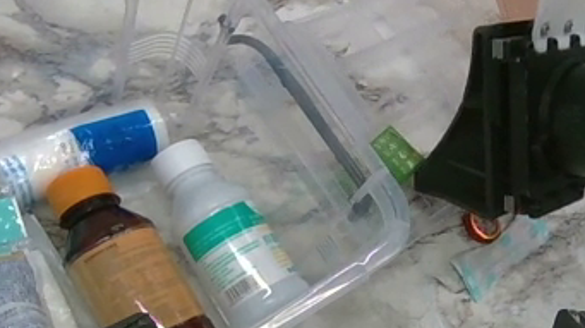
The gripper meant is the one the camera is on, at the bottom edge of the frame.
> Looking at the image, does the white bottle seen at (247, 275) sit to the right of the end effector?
No
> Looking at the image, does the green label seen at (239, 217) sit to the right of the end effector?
No
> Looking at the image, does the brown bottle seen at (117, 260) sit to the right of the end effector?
No
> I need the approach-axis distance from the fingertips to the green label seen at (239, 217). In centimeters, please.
14
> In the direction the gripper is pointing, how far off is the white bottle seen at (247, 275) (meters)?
0.11
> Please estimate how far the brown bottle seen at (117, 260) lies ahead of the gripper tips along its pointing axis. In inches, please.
4
